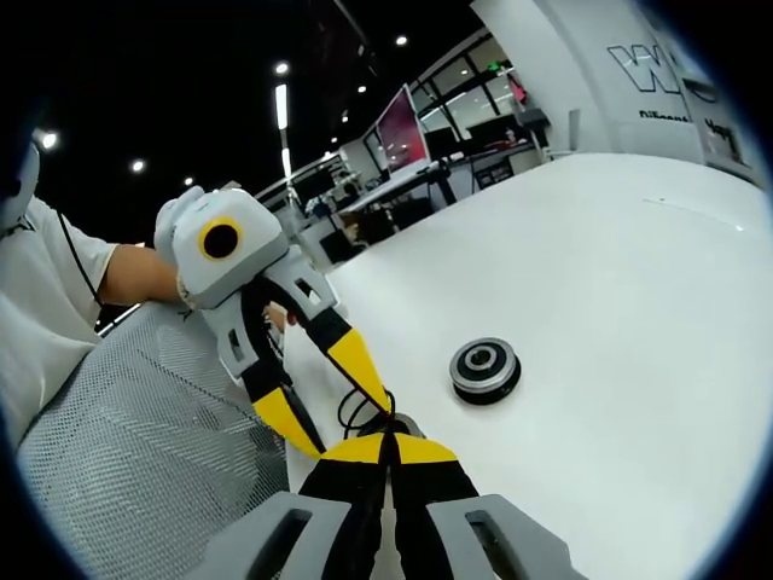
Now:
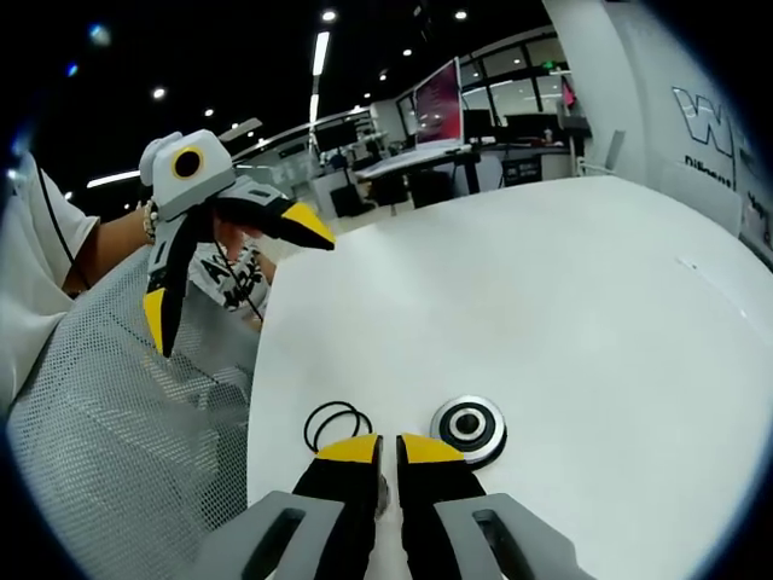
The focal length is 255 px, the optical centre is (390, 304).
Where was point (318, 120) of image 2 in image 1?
[293, 173]
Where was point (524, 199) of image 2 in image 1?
[496, 196]
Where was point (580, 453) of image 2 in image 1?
[593, 362]
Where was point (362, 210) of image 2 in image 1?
[355, 253]
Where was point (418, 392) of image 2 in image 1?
[434, 356]
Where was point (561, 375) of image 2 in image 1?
[555, 309]
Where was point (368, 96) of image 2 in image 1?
[336, 140]
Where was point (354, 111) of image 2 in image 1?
[325, 158]
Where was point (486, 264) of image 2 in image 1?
[471, 252]
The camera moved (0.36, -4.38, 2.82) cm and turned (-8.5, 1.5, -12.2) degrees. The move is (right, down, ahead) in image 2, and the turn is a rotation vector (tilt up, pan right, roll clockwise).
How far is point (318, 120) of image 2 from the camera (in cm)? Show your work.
Match in image 1: (293, 173)
Lens distortion: too large to triangulate
Depth by eye ≈ 349.5 cm
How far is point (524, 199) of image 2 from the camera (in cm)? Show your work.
Match in image 1: (496, 196)
Lens distortion: too large to triangulate
Depth by eye ≈ 41.9 cm
